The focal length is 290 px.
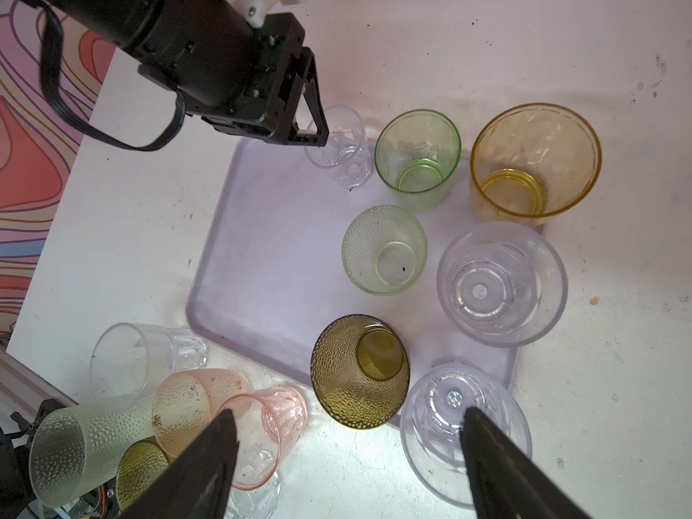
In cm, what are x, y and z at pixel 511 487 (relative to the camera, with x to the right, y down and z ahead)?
(3.8, 4.9, 6.7)

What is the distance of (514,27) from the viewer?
32.5cm

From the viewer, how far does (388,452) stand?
29.4 cm

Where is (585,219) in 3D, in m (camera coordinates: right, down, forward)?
(0.227, -0.036, 0.276)

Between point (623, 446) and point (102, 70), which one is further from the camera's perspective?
point (102, 70)

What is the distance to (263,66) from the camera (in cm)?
18.2

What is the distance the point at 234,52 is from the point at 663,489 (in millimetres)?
433

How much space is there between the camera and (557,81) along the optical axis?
0.302 m

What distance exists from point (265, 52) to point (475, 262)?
242 millimetres

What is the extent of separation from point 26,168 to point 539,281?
794 millimetres

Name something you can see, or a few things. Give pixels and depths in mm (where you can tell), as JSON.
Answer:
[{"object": "glasses", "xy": [384, 249]}, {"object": "tray", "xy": [261, 251], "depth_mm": 372}]

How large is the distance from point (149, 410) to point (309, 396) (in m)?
0.190

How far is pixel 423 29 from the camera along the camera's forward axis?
358 millimetres

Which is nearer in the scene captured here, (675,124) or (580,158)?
(580,158)

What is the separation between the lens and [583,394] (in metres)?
0.256

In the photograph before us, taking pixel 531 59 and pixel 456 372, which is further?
pixel 531 59

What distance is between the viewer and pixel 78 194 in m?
0.506

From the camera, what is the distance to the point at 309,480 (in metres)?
0.313
